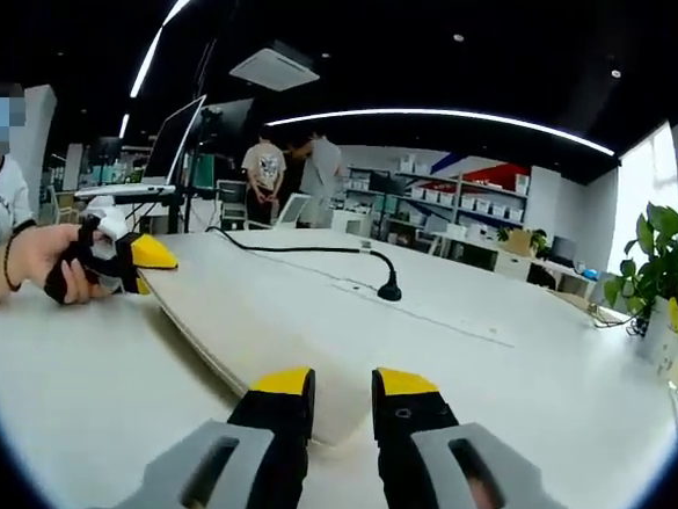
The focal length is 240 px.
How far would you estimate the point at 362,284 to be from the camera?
411 mm

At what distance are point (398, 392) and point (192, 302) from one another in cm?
15.9

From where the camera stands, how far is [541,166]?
10.759ft

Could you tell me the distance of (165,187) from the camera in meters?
0.44

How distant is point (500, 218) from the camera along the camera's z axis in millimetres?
3788

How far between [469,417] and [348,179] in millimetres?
5616

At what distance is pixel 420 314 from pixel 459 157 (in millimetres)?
5045

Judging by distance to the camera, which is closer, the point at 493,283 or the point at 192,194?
the point at 493,283

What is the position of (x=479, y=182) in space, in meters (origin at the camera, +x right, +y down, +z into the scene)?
(2.683, -1.397, 4.010)

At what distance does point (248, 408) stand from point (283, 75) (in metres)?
3.52

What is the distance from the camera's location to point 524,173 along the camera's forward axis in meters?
3.54

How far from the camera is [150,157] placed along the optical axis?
605 millimetres

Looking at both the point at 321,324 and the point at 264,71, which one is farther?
the point at 264,71

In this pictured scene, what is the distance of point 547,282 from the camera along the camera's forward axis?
2272mm

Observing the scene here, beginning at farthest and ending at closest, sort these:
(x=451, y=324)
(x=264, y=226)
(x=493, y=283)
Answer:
1. (x=264, y=226)
2. (x=493, y=283)
3. (x=451, y=324)

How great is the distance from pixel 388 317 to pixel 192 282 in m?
0.23

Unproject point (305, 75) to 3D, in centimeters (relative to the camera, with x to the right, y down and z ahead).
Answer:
(-44.5, -231.0, 253.2)

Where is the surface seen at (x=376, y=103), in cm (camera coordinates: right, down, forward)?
(60.7, -253.1, 351.6)

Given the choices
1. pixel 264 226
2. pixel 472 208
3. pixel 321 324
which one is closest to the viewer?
pixel 321 324

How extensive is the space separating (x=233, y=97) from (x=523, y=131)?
5143 millimetres

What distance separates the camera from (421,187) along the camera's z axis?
15.332 feet

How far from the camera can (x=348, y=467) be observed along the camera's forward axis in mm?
94

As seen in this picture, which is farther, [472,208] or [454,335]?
[472,208]
